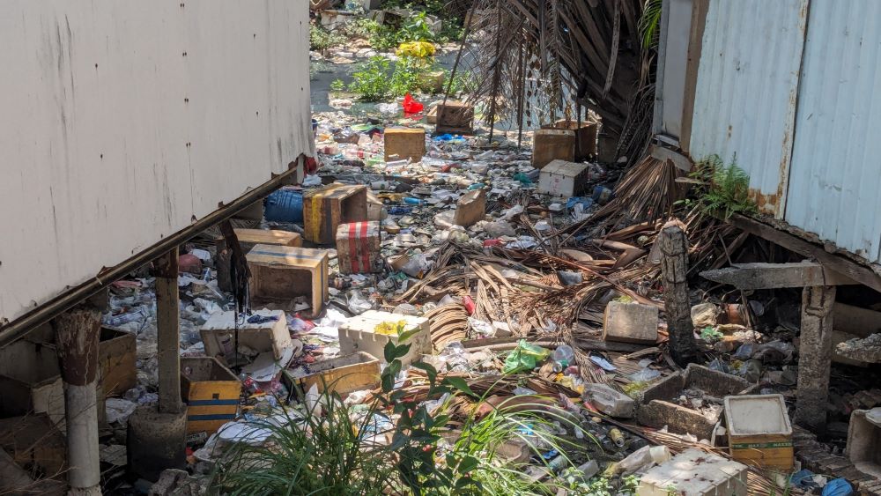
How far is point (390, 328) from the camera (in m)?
7.00
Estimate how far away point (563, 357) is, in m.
7.10
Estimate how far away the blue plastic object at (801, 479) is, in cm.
542.2
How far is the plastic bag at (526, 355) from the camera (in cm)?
702.0
